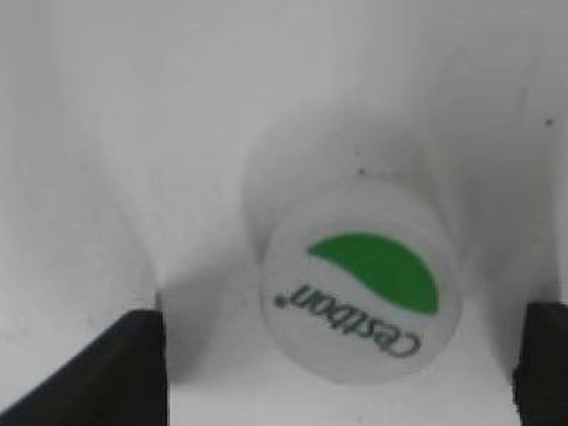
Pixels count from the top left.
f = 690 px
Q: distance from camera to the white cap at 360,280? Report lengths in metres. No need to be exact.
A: That's 0.09 metres.
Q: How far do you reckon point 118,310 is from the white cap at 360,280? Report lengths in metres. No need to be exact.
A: They're about 0.05 metres apart.
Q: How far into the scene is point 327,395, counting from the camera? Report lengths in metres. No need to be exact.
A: The depth is 0.12 metres.
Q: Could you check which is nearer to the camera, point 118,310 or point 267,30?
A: Should be point 267,30.
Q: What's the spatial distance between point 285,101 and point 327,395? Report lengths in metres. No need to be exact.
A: Somewhere around 0.05 metres.
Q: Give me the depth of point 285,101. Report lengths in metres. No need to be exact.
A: Approximately 0.10 metres.
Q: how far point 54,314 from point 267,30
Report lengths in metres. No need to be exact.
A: Close to 0.06 metres.
